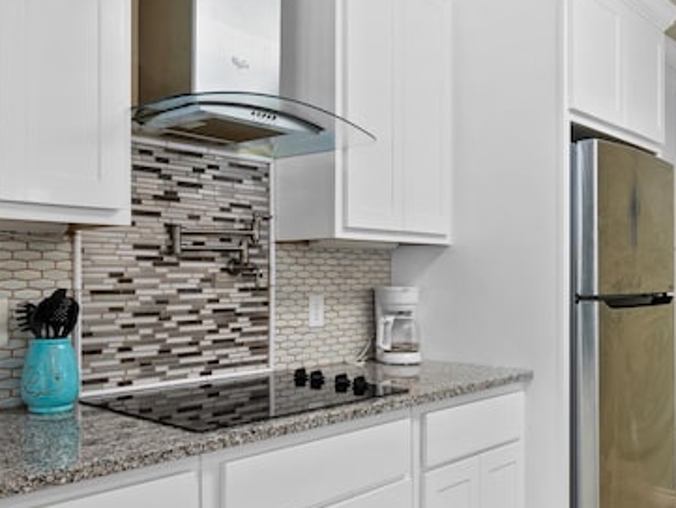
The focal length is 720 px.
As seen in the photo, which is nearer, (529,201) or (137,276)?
(137,276)

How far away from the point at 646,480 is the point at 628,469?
0.18 m

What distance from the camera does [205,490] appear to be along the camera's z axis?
61.1 inches

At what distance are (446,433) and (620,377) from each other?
30.1 inches

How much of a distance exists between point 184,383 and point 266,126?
0.84 m

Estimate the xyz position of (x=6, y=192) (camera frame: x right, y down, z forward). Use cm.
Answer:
(-71, -13, 152)

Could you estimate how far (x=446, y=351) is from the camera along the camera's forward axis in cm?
283

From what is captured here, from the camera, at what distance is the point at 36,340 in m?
1.75

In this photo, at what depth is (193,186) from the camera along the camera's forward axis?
231cm

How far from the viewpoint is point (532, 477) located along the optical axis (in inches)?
102

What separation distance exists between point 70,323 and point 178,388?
0.49 metres

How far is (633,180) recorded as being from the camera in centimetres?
271

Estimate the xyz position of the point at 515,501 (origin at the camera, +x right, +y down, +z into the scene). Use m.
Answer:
(0.63, 0.88, 2.56)

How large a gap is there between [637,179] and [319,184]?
121 centimetres

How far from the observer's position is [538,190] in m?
2.59

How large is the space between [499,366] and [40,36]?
1.89 meters

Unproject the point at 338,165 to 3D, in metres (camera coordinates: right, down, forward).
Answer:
(0.00, -0.29, 2.37)

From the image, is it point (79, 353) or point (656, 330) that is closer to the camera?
point (79, 353)

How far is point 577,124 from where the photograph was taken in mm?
2666

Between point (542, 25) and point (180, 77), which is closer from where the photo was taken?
point (180, 77)

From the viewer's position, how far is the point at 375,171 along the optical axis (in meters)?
2.48
